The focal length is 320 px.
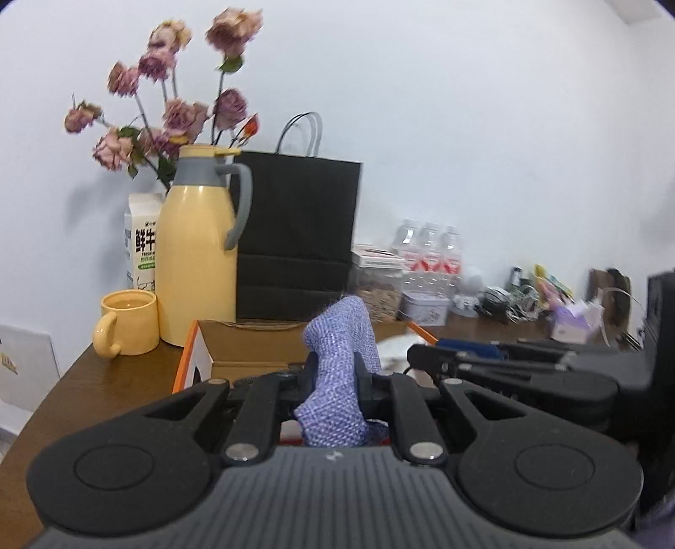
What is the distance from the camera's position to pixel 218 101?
1.412 feet

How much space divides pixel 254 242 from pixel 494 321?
0.635 m

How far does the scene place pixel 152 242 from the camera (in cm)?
48.9

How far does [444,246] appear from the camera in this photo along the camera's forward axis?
0.771 metres

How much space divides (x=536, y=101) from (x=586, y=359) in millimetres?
1002

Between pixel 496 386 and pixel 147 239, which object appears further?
pixel 147 239

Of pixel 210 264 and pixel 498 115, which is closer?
pixel 210 264

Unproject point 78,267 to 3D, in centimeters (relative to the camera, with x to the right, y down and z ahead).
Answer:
(-65.1, -3.6, 60.3)

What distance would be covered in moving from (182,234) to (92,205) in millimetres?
416

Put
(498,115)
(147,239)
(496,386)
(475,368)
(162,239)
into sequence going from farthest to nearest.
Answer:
(498,115) → (147,239) → (162,239) → (475,368) → (496,386)

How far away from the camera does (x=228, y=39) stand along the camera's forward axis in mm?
320

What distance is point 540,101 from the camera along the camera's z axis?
0.744 metres

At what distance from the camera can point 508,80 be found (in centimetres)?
70.6

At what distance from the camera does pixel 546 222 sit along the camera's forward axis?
2.819 ft

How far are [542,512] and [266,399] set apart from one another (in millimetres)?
74

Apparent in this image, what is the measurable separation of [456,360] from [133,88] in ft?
2.059

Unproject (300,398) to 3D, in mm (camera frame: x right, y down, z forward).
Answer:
(-11, 38, 98)

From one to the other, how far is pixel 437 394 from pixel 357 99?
72.8 cm

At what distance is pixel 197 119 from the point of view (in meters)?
0.428

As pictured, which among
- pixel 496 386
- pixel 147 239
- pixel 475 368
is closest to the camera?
pixel 496 386

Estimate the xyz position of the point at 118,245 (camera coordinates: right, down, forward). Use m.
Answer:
(-0.515, -0.087, 0.619)

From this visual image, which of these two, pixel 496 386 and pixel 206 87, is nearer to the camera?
pixel 496 386

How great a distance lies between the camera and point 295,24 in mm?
565
